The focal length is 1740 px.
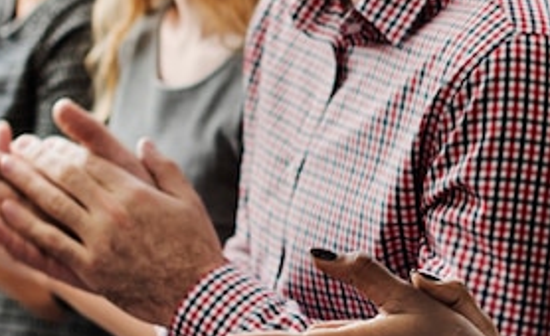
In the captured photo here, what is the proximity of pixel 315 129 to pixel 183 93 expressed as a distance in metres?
0.38

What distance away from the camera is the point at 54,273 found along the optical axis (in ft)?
4.80

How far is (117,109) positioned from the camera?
6.68 ft

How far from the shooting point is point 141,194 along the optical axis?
141cm

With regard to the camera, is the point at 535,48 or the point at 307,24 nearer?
the point at 535,48

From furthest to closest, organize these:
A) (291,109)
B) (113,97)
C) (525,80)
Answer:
(113,97) → (291,109) → (525,80)

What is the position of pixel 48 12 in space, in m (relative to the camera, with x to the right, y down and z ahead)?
(-0.29, -0.20, 2.28)

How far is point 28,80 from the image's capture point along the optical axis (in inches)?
89.8

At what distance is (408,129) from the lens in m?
1.42

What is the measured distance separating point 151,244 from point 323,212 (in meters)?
0.18

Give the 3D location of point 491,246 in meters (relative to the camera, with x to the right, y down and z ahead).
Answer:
(0.17, 0.06, 1.33)

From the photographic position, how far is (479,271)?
133 centimetres

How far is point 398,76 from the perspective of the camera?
4.80 feet

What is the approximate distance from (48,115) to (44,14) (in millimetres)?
148

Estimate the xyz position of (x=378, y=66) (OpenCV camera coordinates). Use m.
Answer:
(0.09, -0.09, 1.51)

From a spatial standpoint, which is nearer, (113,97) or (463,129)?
(463,129)

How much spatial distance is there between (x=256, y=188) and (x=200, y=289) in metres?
0.29

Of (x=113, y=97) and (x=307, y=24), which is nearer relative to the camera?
(x=307, y=24)

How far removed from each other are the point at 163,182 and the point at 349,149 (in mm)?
160

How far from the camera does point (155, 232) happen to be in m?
1.40

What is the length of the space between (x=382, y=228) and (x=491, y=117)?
142 mm

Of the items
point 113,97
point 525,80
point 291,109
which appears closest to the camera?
point 525,80

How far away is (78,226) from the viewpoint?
4.62 feet
